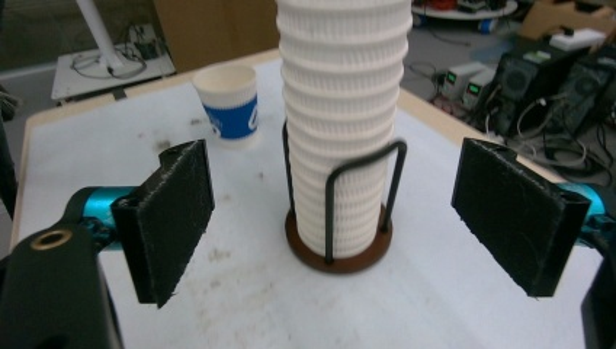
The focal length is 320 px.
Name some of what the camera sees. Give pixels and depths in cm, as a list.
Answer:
- cup (231,106): 37.9 cm

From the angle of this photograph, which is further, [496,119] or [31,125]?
[496,119]

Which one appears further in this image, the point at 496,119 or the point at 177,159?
the point at 496,119

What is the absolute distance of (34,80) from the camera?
6.923 ft

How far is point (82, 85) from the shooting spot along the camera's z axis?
1.84m

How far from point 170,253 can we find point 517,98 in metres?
1.63

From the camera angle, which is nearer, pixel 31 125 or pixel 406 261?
pixel 406 261

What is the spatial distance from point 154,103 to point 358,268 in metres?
0.44

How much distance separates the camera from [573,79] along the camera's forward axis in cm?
133.1

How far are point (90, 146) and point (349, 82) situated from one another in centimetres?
43.4

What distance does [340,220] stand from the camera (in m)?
0.25

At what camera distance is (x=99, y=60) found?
2095mm

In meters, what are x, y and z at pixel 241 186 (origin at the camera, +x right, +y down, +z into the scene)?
(-0.078, 0.015, 0.376)

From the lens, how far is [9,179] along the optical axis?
37.9cm

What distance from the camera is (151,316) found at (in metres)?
0.27

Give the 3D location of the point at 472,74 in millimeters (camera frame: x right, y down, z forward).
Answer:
(872, -523, 1659)

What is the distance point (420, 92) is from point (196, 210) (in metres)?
1.98

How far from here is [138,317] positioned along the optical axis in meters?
0.26
